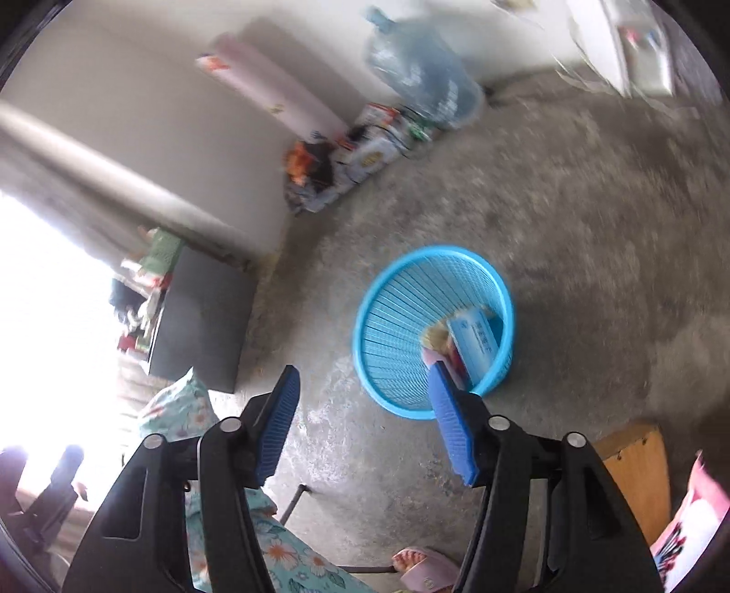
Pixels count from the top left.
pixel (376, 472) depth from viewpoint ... 57.1 centimeters
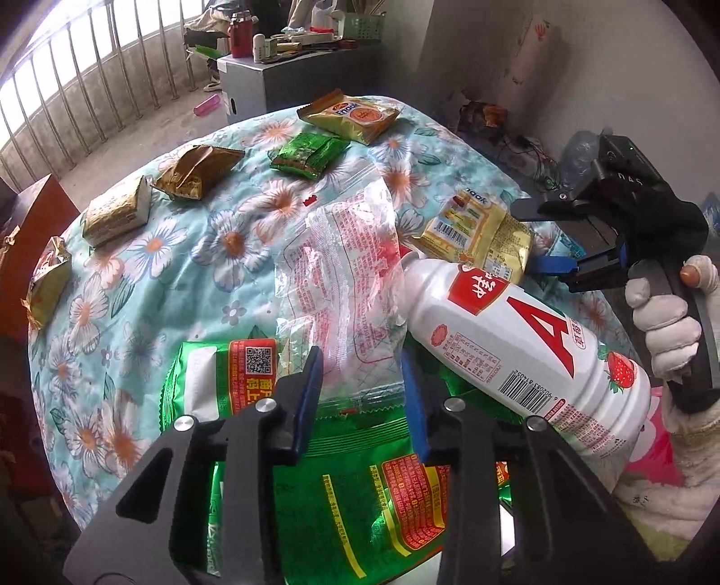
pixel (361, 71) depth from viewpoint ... 86.0 centimeters
